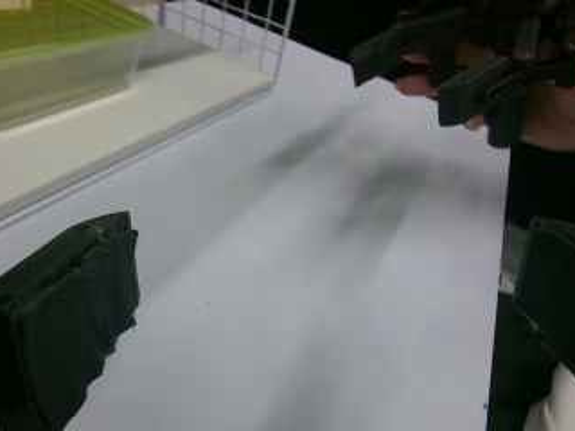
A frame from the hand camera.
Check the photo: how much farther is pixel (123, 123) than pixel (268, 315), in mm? Estimated 74 mm.
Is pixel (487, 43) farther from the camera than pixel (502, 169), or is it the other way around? Pixel (502, 169) is farther.
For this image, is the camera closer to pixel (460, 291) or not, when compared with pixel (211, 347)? No.
